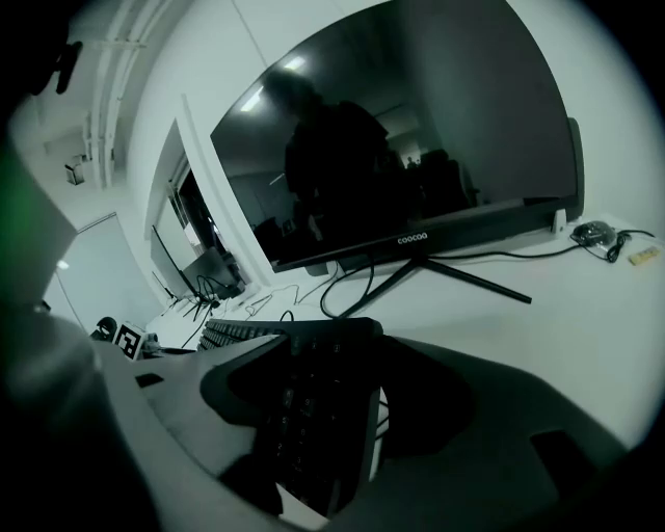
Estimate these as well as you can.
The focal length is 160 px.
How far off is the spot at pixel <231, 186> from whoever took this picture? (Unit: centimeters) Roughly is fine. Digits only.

30

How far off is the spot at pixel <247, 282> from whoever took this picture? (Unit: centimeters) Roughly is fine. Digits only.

76

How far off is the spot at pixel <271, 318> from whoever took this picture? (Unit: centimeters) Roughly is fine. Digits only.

39

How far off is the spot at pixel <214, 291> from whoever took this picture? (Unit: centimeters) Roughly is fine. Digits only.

78

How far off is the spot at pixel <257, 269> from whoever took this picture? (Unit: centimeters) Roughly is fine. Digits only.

73

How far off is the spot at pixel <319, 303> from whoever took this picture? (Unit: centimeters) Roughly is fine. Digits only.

37

